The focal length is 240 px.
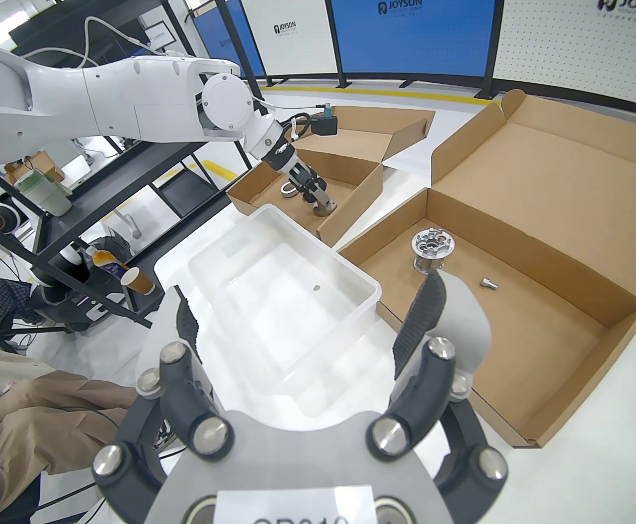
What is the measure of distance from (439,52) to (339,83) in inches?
47.25

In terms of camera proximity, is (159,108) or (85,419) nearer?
(159,108)

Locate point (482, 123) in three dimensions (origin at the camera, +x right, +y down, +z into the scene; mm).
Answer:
(293, -237, 389)

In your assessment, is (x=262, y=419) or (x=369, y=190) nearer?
(x=262, y=419)

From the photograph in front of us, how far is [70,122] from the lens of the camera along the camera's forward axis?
0.29 metres

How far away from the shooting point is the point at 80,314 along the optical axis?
1332 mm

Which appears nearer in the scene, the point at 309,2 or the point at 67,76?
the point at 67,76

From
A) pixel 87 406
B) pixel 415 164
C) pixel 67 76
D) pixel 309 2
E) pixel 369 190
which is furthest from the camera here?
pixel 309 2

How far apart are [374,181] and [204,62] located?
0.35 m

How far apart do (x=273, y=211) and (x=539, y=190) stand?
1.414 feet

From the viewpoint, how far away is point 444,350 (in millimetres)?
70

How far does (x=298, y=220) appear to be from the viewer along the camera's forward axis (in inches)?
21.70

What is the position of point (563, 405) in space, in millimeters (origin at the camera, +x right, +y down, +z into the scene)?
(244, 140, 211)

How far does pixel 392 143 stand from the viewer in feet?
1.61

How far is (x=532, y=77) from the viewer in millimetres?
1303

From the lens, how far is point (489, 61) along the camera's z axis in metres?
1.40

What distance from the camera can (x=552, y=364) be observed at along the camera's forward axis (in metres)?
0.27

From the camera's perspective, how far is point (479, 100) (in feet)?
4.95

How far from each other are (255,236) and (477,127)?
45.2cm

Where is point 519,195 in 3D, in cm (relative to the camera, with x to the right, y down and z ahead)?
(30.9, -9.7, 33.8)

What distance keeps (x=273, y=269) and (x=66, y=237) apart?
0.65 metres

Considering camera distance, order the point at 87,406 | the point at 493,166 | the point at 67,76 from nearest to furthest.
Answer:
the point at 67,76 → the point at 493,166 → the point at 87,406

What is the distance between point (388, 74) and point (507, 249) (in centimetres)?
227.9
